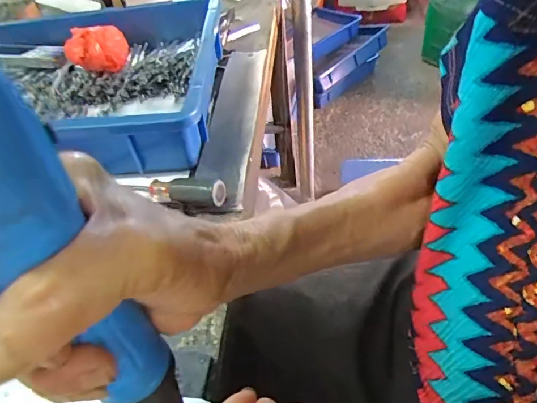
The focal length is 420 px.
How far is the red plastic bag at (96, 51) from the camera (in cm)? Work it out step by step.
Endpoints: (63, 49), (129, 49)
Physical size ≈ 8.6 cm
Apparent size = 129 - 63 = 66 px
Depth = focal length × physical size / apparent size = 420 × 8.6 / 66 = 54.7 cm
